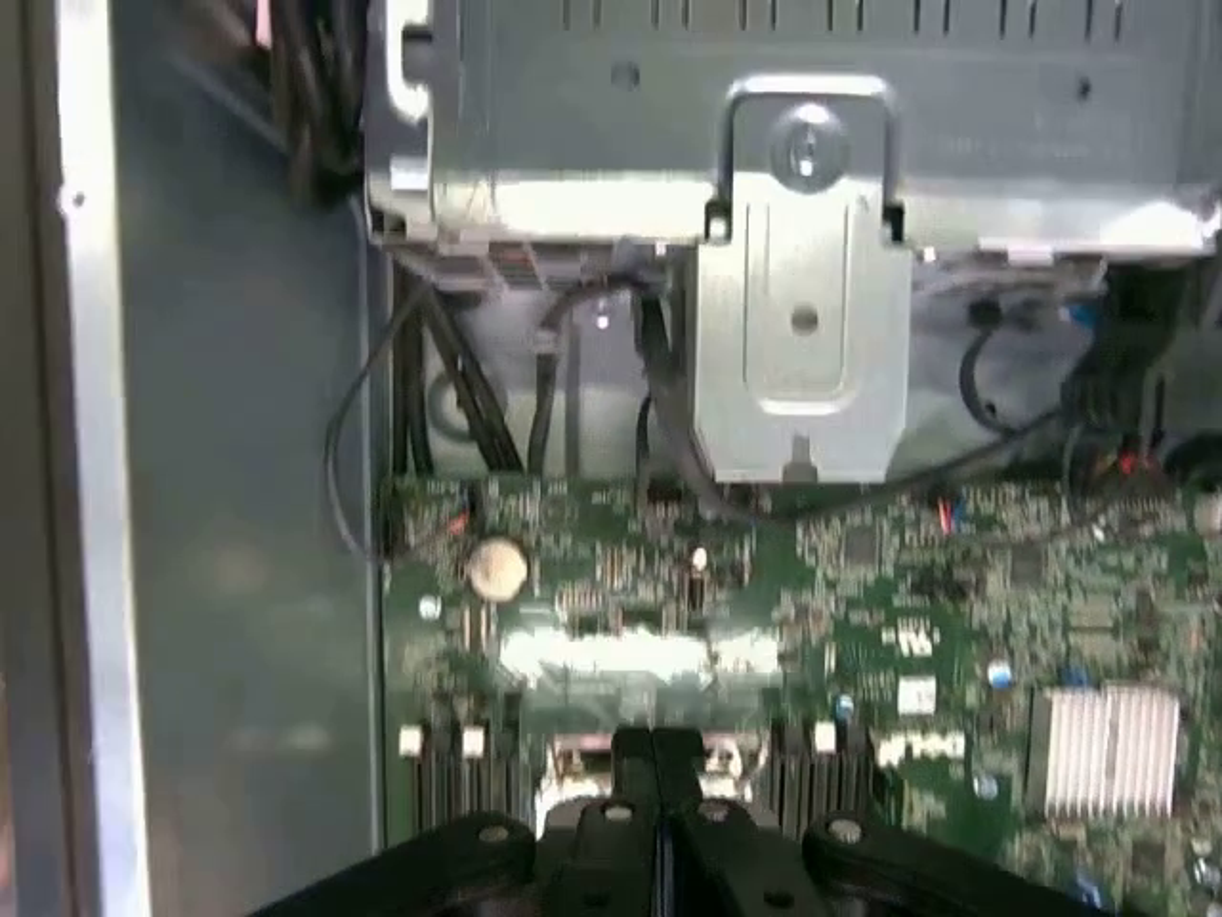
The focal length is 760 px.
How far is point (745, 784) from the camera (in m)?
0.268
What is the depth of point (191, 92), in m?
0.140
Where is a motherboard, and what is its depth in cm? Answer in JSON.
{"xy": [951, 673], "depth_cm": 26.6}
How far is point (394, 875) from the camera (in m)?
0.099
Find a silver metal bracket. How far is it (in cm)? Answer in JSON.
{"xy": [799, 304], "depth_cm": 17.1}
